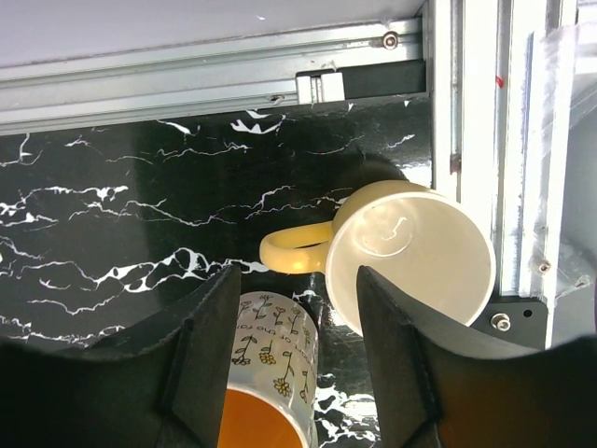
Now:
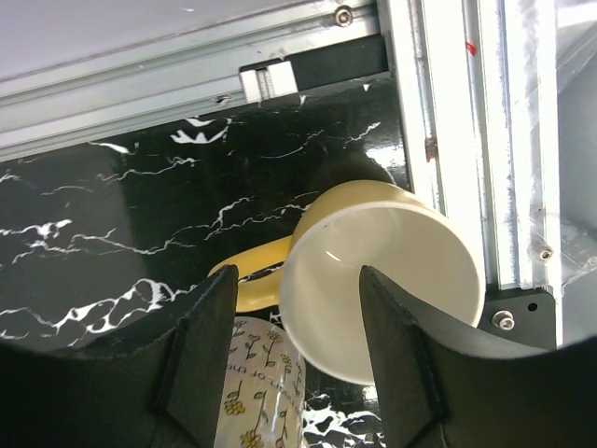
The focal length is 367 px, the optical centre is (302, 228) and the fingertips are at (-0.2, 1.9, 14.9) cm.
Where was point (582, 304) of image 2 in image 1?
[571, 316]
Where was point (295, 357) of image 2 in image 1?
[313, 333]
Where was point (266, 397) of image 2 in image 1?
[292, 356]
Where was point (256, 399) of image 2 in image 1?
[284, 356]
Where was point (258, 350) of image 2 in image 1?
[284, 320]
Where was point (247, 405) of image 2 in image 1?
[277, 359]
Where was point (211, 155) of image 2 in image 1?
[263, 144]
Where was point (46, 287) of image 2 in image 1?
[94, 244]
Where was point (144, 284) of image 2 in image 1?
[183, 252]
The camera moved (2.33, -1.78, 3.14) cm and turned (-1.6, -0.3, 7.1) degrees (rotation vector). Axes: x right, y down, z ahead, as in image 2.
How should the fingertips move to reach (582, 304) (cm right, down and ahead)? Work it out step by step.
In image 1: (571, 316)
Lens distortion: small
Corrected for the turn = (571, 316) rotated by (1.6, 0.3, -7.1) degrees = (581, 272)
Disparity in y = 272 - 304 = -32 px
Pixels from centre = 272 - 228 = 44 px
Depth = (focal length × move down - pixels from centre × move ahead) / disparity = (367 × (-1.78) - 44 × 3.14) / (-32) = (-653.26 - 138.16) / (-32) = -791.42 / (-32) = 24.7 cm
Right of the camera ≈ 19.2 cm
Down from the camera ≈ 5.2 cm
From the fingertips = (right, down, depth) - fingertips = (19.2, 5.2, 24.7) - (-0.2, 1.9, 14.9) = (19.4, 3.3, 9.8) cm
Between the fingers? no
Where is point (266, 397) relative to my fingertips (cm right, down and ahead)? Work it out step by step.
In image 1: (292, 356)
Lens distortion: small
Corrected for the turn = (292, 356) rotated by (1.6, 0.3, -7.1) degrees = (309, 345)
Disparity in y = 345 - 397 = -52 px
Pixels from centre = 345 - 228 = 117 px
Depth = (focal length × move down - pixels from centre × move ahead) / disparity = (367 × (-1.78) - 117 × 3.14) / (-52) = (-653.26 - 367.38) / (-52) = -1020.64 / (-52) = 19.6 cm
Right of the camera = (x - centre x) × depth / focal length = (266 - 302) × 19.6 / 367 = -1.9 cm
Down from the camera = (y - centre y) × depth / focal length = (397 - 228) × 19.6 / 367 = 9.0 cm
From the fingertips = (right, down, depth) - fingertips = (-1.9, 9.0, 19.6) - (-0.2, 1.9, 14.9) = (-1.7, 7.1, 4.7) cm
Between the fingers? no
